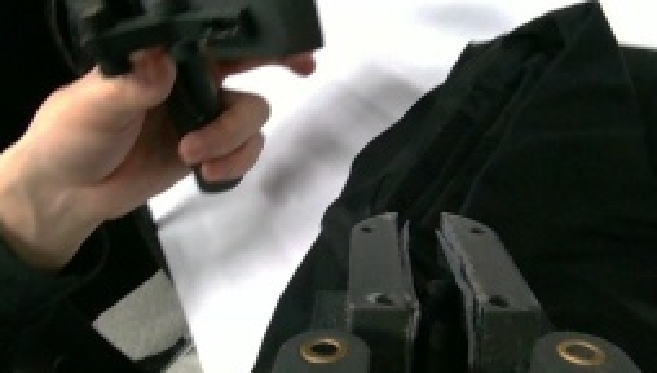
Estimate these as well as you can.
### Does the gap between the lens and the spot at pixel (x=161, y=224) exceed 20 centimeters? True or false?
true

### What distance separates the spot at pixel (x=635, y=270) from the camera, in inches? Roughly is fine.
6 inches

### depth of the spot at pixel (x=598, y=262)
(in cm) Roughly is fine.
16 centimeters

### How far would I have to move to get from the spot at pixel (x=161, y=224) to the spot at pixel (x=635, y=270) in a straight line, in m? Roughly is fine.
0.31 meters

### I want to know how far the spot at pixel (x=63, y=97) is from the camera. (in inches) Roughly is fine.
10 inches

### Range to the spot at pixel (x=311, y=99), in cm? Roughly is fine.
35 centimeters

